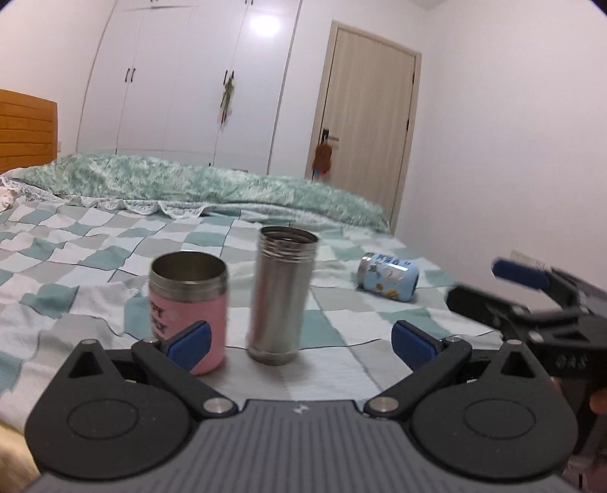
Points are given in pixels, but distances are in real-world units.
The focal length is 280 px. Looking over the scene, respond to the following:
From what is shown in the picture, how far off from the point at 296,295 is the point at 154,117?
2.23 meters

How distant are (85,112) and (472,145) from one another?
10.144 ft

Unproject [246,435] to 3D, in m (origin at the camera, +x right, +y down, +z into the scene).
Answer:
(-0.012, 0.040, 0.052)

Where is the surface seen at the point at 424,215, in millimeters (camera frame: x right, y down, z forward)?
(1015, -314, 2209)

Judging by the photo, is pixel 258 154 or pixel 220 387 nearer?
pixel 220 387

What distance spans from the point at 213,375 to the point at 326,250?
0.58 m

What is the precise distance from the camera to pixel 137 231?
26.82 inches

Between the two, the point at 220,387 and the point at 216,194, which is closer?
the point at 220,387

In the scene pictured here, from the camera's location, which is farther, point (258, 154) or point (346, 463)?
point (258, 154)

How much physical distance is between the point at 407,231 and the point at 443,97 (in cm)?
124.6

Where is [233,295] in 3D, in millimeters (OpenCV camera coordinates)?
(-112, 70, 447)

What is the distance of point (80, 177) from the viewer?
0.90 meters

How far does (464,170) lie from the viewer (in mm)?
1745

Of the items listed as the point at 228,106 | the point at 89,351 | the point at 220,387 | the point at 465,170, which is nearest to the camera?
the point at 89,351

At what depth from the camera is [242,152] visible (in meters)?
2.09

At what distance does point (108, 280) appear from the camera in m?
0.40

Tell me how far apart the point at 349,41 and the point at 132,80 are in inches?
73.10

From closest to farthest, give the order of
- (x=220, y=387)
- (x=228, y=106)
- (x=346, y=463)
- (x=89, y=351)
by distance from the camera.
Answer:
(x=346, y=463) → (x=89, y=351) → (x=220, y=387) → (x=228, y=106)

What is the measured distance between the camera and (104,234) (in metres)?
0.60

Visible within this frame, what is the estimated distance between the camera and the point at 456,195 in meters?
1.84

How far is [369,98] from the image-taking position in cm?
214.9

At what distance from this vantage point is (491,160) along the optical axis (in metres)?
1.50

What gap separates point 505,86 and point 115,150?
9.638 feet
